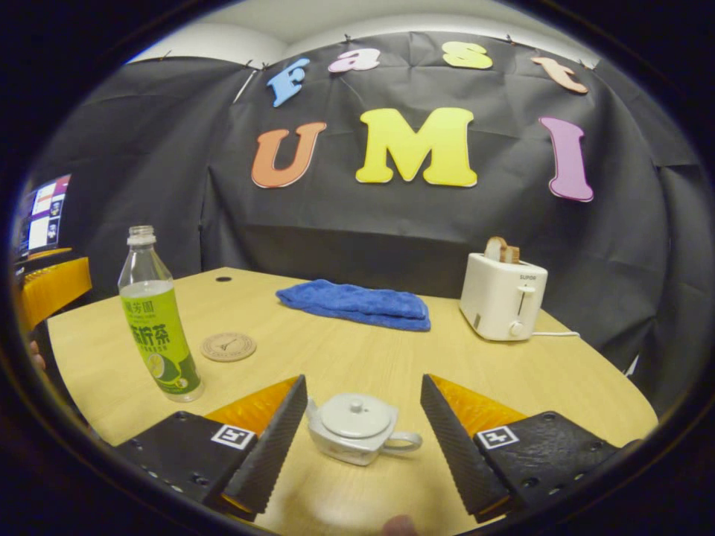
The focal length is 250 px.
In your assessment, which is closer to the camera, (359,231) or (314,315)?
(314,315)

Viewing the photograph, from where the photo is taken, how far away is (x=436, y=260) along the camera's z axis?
61.2 cm

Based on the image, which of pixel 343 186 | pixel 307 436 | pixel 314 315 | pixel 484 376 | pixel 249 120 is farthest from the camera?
pixel 249 120

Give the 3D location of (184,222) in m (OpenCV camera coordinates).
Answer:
(-0.765, -0.231, 0.811)

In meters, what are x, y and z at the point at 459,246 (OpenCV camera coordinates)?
(0.267, -0.067, 0.579)

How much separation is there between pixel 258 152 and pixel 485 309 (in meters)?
0.981

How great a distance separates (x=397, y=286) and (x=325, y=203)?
36.4 centimetres

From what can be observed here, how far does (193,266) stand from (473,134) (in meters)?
1.215

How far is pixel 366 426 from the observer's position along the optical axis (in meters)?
0.126

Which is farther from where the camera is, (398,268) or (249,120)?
(249,120)

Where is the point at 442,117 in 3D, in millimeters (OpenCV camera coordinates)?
(244, -512, 527)

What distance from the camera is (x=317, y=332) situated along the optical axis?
410 mm

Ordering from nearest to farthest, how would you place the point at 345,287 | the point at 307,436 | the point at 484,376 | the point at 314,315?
the point at 307,436 → the point at 484,376 → the point at 314,315 → the point at 345,287

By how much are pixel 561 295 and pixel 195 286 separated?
1.093 m

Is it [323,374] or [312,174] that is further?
[312,174]

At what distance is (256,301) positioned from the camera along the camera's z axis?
537 millimetres

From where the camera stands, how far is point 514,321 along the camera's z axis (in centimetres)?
34.9

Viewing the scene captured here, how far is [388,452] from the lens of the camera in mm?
130

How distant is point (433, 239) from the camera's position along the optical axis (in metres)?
0.601

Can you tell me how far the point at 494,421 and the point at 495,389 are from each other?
0.751 feet

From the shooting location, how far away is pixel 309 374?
0.910ft

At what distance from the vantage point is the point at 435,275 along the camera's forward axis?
2.049 feet

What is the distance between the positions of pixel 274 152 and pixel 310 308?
2.282 ft
